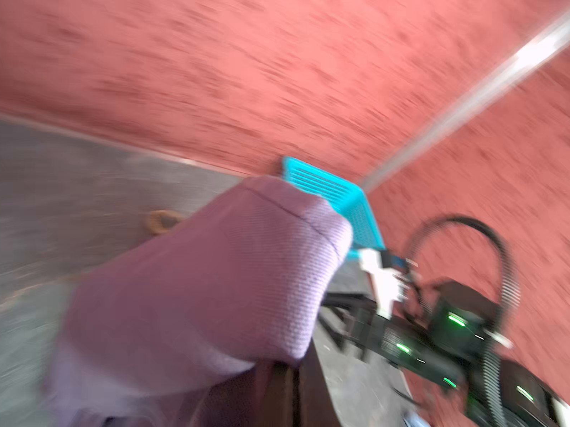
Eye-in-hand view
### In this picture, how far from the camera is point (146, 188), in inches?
19.4 in.

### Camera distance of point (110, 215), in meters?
0.433 m.

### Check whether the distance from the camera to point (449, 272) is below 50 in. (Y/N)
Y.

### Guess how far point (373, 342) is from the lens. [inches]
12.3 in.

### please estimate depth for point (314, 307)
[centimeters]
7.8 cm.

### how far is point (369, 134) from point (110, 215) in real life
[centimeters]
64.7 cm.

